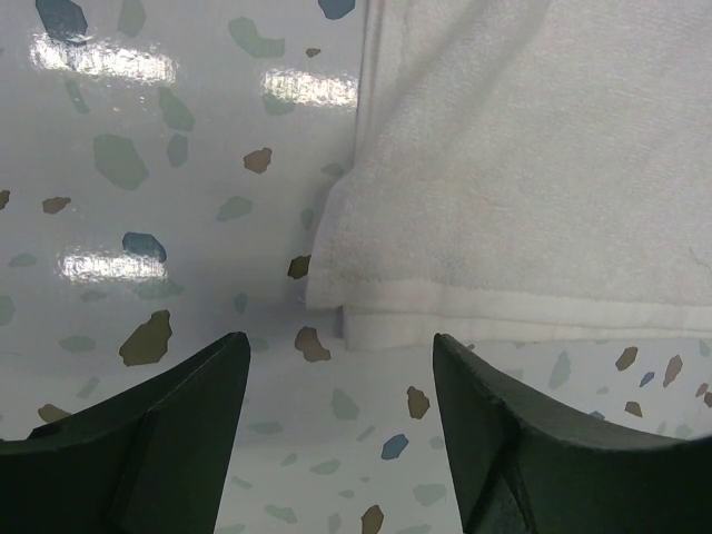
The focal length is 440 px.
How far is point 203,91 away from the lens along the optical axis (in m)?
0.149

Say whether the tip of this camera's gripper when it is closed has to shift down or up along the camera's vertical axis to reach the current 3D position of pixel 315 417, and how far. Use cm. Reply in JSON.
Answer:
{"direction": "down", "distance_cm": 4.3}

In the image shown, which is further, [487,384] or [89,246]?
[89,246]

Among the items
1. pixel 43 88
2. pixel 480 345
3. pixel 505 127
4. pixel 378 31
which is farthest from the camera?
pixel 480 345

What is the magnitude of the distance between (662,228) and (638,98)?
0.215ft

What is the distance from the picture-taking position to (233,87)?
151 mm

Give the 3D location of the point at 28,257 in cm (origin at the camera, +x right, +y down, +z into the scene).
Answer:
(-11.6, -0.5, 14.9)

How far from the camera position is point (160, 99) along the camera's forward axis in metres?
0.146

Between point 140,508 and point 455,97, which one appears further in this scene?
point 455,97

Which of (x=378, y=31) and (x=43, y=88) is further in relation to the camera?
(x=378, y=31)

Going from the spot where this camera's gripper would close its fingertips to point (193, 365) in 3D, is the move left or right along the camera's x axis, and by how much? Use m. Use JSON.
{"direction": "left", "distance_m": 0.035}

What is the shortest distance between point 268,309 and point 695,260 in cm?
22.1

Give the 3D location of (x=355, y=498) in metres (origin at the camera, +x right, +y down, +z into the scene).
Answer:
(-0.004, 0.115, 0.218)

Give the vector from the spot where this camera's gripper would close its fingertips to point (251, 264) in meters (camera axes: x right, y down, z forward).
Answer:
(-0.036, -0.027, 0.022)

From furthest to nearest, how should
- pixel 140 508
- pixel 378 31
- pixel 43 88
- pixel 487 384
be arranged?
1. pixel 378 31
2. pixel 43 88
3. pixel 487 384
4. pixel 140 508

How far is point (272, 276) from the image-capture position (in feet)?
0.571

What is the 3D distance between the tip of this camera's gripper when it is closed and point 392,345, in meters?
0.055

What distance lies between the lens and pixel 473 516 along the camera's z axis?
9.9 cm

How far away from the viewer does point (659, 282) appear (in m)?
0.224

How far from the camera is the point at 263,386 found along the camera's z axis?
0.187 meters

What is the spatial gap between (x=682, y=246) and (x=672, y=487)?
227 mm

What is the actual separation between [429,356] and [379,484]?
2.88 inches

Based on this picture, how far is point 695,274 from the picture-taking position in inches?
9.02

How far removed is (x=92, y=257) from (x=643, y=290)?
252 mm

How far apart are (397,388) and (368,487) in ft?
0.186

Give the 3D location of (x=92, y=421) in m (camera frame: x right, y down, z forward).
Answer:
(-0.048, 0.027, 0.076)

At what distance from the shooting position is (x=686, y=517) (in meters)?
0.040
